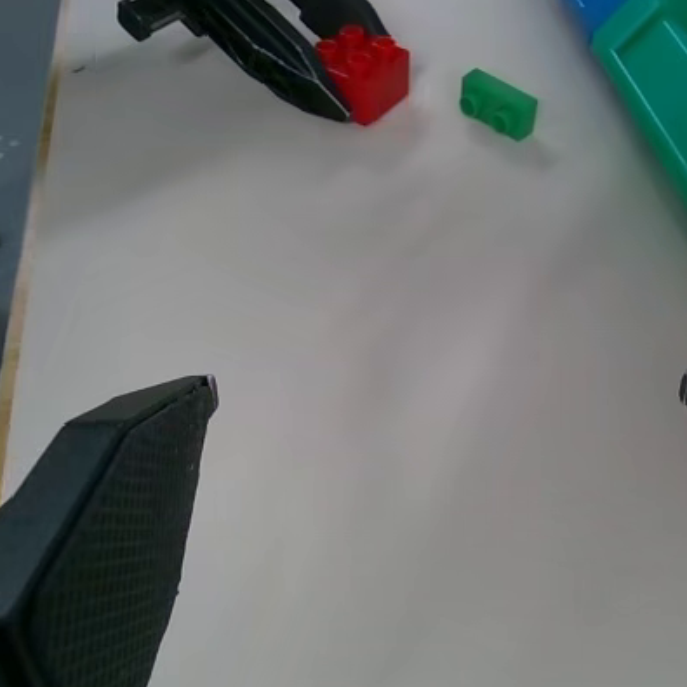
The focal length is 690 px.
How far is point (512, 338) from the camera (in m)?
0.219
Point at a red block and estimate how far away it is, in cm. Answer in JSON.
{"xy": [369, 66], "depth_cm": 26.8}
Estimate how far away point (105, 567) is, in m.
0.066
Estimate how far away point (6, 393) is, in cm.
20.0
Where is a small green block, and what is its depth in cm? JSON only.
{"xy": [493, 101], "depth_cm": 27.0}
